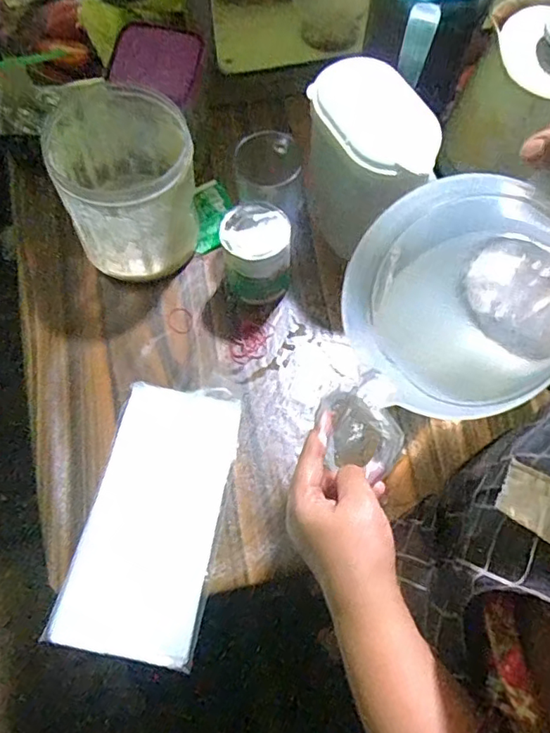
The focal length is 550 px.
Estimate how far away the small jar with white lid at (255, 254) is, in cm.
62.4
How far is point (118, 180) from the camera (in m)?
0.548
